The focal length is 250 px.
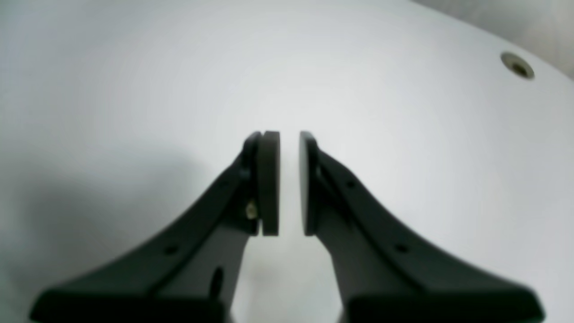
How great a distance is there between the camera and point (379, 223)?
0.066m

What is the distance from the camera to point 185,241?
0.060 meters

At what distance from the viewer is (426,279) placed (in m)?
0.048

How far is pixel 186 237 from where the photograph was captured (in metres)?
0.061
